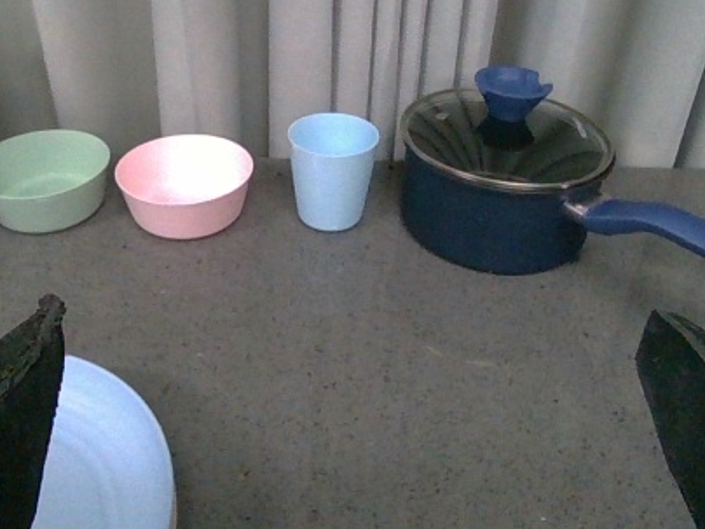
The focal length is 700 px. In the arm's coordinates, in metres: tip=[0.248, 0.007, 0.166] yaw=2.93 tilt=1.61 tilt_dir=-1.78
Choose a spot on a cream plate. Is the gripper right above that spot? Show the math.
Cream plate: at (107, 493)
Going straight down, the gripper lands: below the picture
Gap right in the picture ≈ -0.109 m
Gap up in the picture ≈ 0.161 m
Picture right, in the arm's axes = (cos(yaw), sin(yaw)) = (cos(2.93), sin(2.93)) = (-0.978, 0.210)
Picture up, in the arm's axes = (-sin(yaw), cos(yaw)) = (-0.210, -0.978)
Move = gap right × picture right + gap up × picture up = -0.109 × (-0.978, 0.210) + 0.161 × (-0.210, -0.978) = (0.073, -0.180) m
Target = tip + move = (0.248, 0.007) + (0.073, -0.180) = (0.321, -0.173) m
Distance to move = √(0.073² + (-0.180)²) = 0.194 m
Lined up (within 0.02 m)? 0.194 ≥ 0.02, so no
